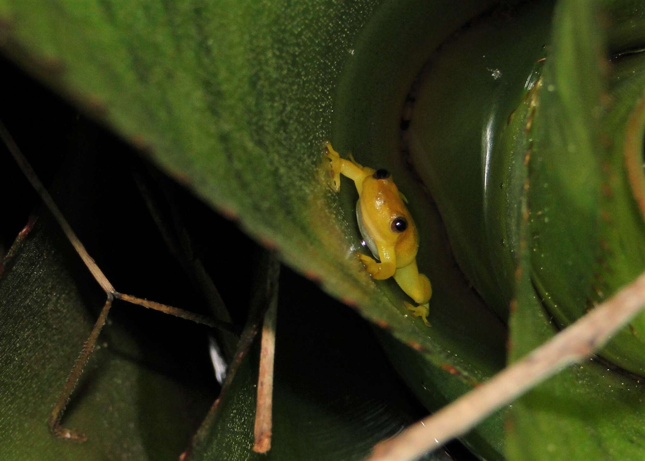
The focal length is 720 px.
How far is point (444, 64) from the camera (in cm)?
16.1
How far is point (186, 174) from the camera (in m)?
0.08
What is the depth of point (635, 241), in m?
0.11
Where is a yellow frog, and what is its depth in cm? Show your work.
Position in the image: (384, 230)
Endpoints: (328, 142), (428, 324)
Span in the image = sqrt((428 - 328)**2 + (324 - 142)**2) = 208 px
Physical span ~ 4.3 cm
Depth = focal length * physical span / span in the image = 720 * 4.3 / 208 = 14.9 cm
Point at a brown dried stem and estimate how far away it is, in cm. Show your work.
Position in the image: (265, 381)
Endpoints: (260, 452), (272, 299)
Span in the image = sqrt((272 - 260)**2 + (452 - 299)**2) = 153 px
Physical span ~ 2.7 cm
Depth = focal length * physical span / span in the image = 720 * 2.7 / 153 = 12.7 cm
